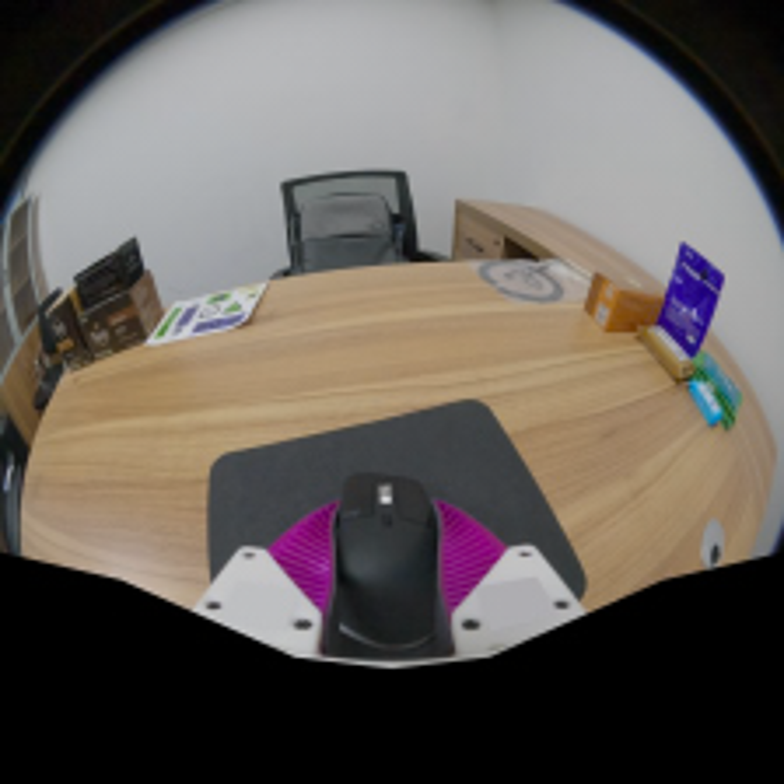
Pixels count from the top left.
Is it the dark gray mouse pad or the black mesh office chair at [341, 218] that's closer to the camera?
dark gray mouse pad
